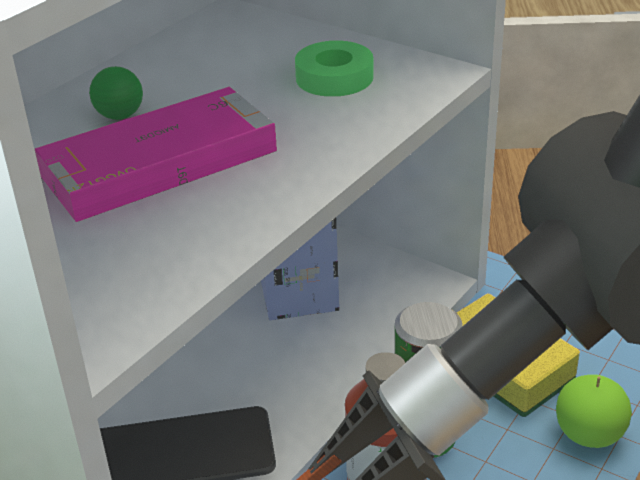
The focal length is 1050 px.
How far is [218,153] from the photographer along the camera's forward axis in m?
0.778

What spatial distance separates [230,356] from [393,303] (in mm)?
169

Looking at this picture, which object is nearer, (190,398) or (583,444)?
(583,444)

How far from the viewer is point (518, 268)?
2.005 ft

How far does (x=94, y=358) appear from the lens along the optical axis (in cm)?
62.6

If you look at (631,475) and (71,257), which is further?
(631,475)

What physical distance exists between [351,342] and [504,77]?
0.480m

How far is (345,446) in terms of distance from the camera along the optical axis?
0.660m

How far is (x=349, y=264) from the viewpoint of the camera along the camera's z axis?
3.511ft

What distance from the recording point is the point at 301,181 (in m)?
0.773

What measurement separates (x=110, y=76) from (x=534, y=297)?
39.8 centimetres

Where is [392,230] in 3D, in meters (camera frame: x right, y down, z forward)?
(0.075, -0.010, 1.079)

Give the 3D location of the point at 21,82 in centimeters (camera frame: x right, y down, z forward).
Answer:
(-24.9, -13.1, 87.2)

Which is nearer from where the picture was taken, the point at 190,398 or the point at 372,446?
the point at 372,446

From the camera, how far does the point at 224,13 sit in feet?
3.336

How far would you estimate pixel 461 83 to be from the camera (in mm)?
885

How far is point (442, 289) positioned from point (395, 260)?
0.065 meters
